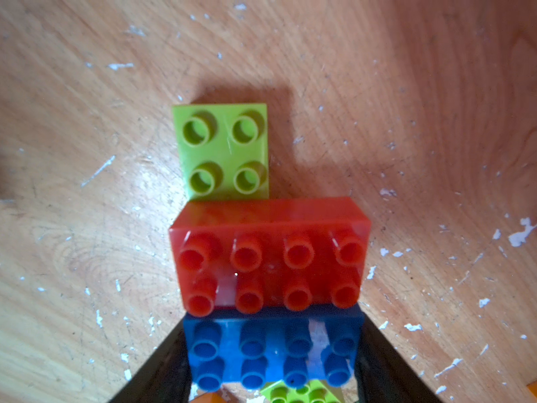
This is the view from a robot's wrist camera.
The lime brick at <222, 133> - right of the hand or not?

no

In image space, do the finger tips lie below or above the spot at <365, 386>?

above

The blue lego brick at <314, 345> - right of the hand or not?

yes

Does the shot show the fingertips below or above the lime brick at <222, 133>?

below

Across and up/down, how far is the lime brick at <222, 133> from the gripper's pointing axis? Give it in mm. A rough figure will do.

19 mm to the left; 71 mm up

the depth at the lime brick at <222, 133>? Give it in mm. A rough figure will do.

approximately 79 mm

